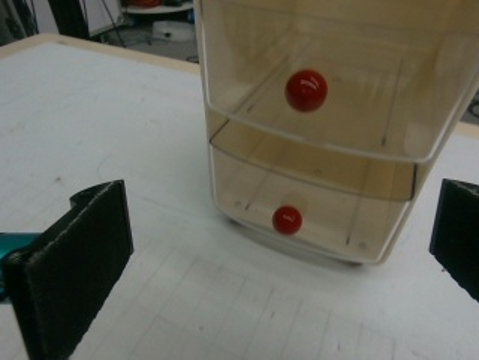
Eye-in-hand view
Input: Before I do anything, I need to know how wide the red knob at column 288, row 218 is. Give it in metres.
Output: 0.016 m
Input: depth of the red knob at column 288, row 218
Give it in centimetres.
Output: 18.5 cm
